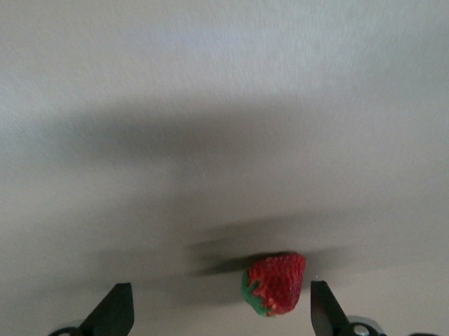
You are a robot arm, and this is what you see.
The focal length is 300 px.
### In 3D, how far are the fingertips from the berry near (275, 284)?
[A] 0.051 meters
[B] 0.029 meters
[B]

